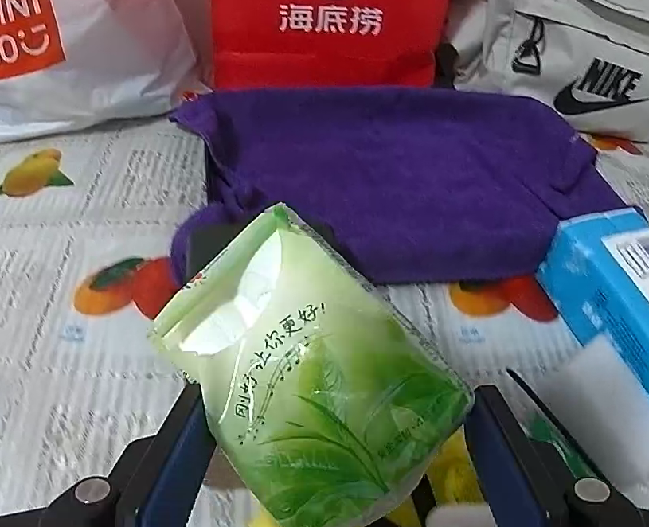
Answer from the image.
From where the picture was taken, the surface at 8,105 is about 36.2cm away.
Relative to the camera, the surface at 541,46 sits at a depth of 44.7cm.
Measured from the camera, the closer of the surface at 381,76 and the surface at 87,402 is the surface at 87,402.
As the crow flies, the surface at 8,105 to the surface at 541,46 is 53.1cm.
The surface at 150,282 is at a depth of 30.0cm.
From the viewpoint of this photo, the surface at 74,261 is 30.6cm away.
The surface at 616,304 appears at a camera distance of 25.4cm.
